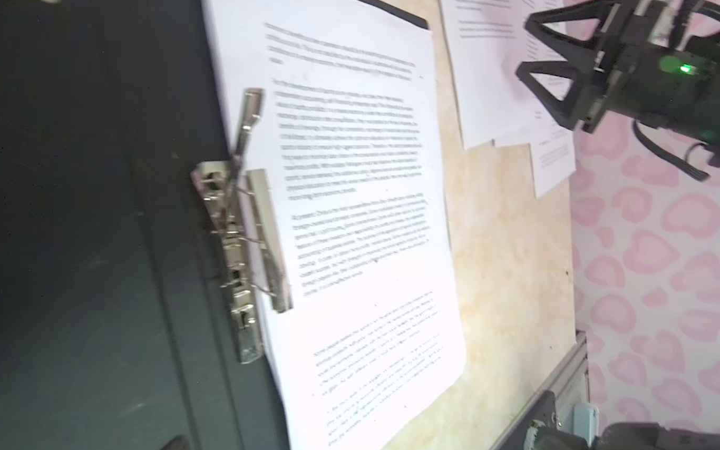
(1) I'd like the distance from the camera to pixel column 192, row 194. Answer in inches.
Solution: 7.0 in.
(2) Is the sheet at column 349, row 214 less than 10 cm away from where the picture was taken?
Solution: Nope.
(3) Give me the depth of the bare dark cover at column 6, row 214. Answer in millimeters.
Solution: 130 mm.
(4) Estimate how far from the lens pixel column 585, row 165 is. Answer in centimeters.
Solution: 66.7 cm.
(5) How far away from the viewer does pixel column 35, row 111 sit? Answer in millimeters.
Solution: 138 mm.
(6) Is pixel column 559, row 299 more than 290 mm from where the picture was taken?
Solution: Yep.
